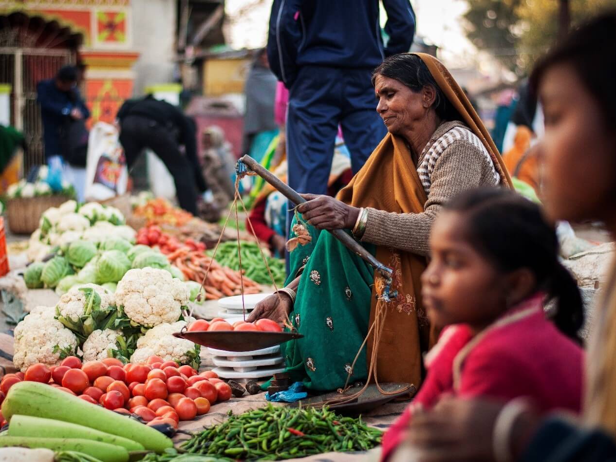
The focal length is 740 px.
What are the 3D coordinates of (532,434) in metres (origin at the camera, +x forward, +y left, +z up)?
(1.25, -0.38, -0.35)

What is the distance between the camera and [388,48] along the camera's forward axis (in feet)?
16.5

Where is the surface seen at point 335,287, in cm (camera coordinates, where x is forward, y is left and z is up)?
(308, -12, -24)

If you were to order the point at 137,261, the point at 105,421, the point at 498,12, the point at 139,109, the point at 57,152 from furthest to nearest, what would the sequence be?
the point at 498,12 > the point at 57,152 > the point at 139,109 > the point at 137,261 > the point at 105,421

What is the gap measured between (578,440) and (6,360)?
3.36 meters

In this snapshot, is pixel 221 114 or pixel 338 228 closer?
pixel 338 228

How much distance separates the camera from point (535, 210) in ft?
5.28

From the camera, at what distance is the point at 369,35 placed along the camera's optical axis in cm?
475

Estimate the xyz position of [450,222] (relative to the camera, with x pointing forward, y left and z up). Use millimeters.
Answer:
(1534, -298, 18)

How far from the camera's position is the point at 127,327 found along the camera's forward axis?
3909 mm

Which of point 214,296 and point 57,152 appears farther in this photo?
point 57,152

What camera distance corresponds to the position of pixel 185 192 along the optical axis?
815 cm

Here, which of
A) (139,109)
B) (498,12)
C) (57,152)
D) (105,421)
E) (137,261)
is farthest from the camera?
(498,12)

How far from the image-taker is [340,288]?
3.09 metres

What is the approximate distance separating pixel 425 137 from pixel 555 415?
2.11 m

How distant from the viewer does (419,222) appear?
9.67 ft

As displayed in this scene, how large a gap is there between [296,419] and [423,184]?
1170 millimetres

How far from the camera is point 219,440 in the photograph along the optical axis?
253 cm

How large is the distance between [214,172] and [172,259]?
4822mm

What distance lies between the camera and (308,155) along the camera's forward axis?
188 inches

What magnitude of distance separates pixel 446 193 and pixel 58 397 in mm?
1662

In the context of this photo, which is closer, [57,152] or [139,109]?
[139,109]

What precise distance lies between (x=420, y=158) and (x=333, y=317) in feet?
2.59
